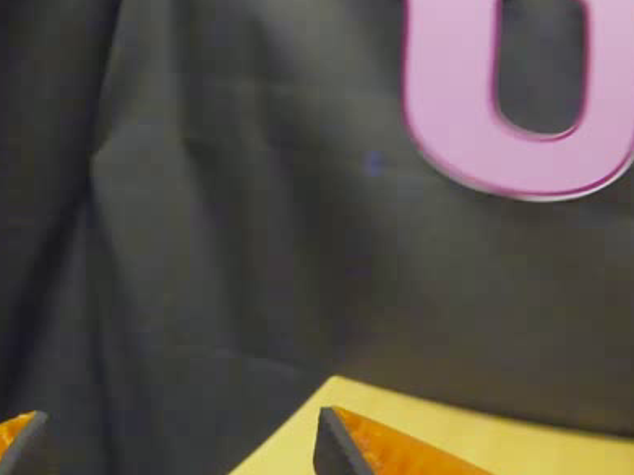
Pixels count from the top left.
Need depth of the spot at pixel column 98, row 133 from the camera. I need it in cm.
about 65.2 centimeters
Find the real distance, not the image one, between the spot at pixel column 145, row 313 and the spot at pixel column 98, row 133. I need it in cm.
about 30.6 centimeters
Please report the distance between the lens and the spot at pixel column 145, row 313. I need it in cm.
about 72.6 centimeters
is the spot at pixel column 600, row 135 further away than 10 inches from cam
yes
